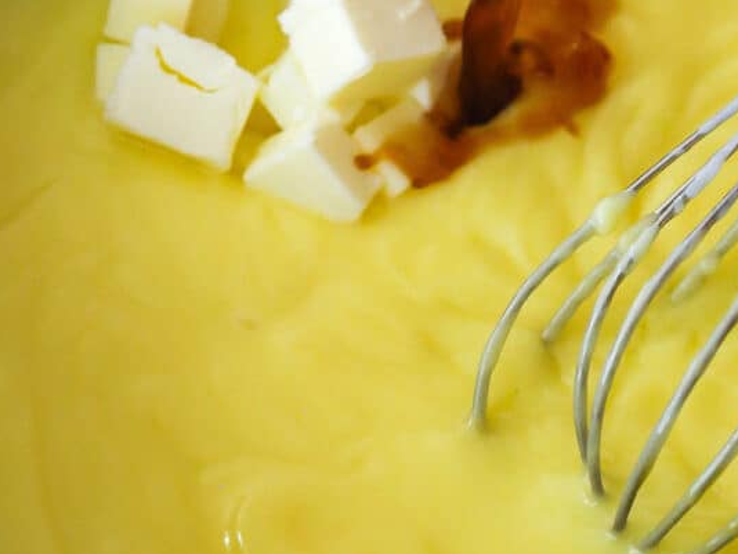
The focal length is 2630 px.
The distance from the camera to the butter cube at [365, 32] is 42 centimeters.
